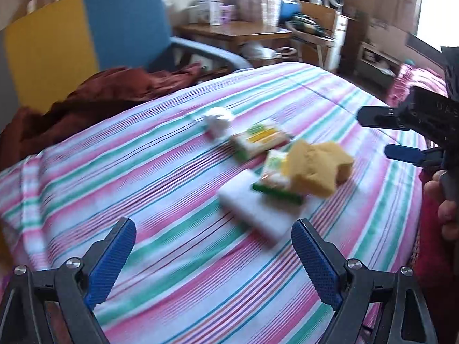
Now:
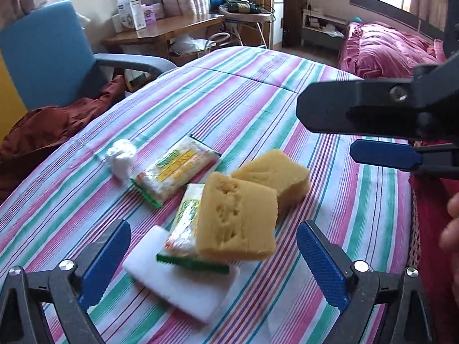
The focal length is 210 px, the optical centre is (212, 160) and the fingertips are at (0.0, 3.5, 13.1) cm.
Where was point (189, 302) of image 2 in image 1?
[271, 221]
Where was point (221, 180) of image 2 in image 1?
[306, 144]
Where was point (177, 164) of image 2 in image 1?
[262, 134]
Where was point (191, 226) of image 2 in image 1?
[280, 169]
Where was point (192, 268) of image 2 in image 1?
[277, 196]
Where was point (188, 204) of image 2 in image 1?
[274, 159]
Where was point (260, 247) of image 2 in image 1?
[328, 184]
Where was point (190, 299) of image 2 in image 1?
[272, 219]
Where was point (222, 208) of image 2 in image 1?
[309, 157]
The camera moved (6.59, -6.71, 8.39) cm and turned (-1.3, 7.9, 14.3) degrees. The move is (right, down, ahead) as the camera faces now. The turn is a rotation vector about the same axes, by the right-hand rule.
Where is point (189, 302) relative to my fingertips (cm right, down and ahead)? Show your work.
Same point in image 1: (271, 221)
Lens distortion: too large to triangulate
Depth ≈ 14.3 cm
Right of the camera ≈ -1.9 cm
Down from the camera ≈ 11.7 cm
Offset = (right, down, depth) - fingertips = (-1.9, 11.7, 14.3) - (0.0, 3.5, 13.1) = (-1.9, 8.2, 1.2) cm
Between the fingers? no
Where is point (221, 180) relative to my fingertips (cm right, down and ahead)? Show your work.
Same point in image 1: (306, 144)
Lens distortion: too large to triangulate
Depth ≈ 17.2 cm
Right of the camera = (x - centre x) · depth / focal length = (221 - 212) · 17.2 / 210 = 0.7 cm
Down from the camera = (y - centre y) · depth / focal length = (180 - 160) · 17.2 / 210 = 1.6 cm
Offset = (right, down, depth) - fingertips = (0.7, 1.6, 17.2) - (0.0, 3.5, 13.1) = (0.7, -1.9, 4.1) cm
Between the fingers? no
